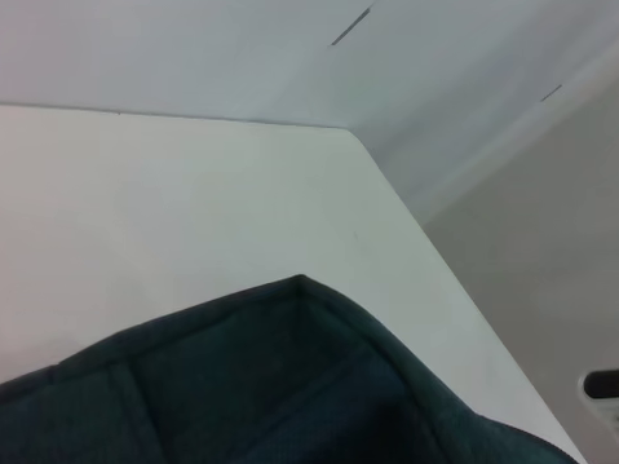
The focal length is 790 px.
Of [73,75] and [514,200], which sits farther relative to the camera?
[514,200]

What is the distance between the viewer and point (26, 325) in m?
0.403

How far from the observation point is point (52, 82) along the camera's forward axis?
1.620 ft

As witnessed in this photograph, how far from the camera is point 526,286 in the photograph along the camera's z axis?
160.0 cm

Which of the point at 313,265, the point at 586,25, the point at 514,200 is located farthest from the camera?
the point at 514,200

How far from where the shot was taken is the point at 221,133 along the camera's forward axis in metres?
0.665

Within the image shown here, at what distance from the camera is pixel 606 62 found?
4.215 ft

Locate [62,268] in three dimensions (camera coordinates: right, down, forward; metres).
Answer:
(-0.136, 0.020, 0.444)

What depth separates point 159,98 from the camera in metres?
0.586

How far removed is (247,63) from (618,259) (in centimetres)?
113.8

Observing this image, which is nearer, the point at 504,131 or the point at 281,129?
the point at 281,129

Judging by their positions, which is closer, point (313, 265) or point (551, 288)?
point (313, 265)

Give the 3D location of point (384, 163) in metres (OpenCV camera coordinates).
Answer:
(0.104, -0.095, 1.088)

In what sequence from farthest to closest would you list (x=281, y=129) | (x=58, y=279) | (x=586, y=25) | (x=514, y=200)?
(x=514, y=200)
(x=586, y=25)
(x=281, y=129)
(x=58, y=279)

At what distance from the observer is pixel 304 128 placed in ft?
2.603

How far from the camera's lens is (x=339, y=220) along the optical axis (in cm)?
73.1

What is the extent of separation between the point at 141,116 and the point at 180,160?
4.3 cm

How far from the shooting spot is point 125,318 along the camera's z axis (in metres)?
0.456

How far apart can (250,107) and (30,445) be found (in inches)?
15.94

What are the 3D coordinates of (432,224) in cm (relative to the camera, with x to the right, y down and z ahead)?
(26.0, -1.6, 165.4)

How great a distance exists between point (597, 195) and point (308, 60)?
1027mm

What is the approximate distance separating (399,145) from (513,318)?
711 mm

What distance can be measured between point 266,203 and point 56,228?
0.732 feet
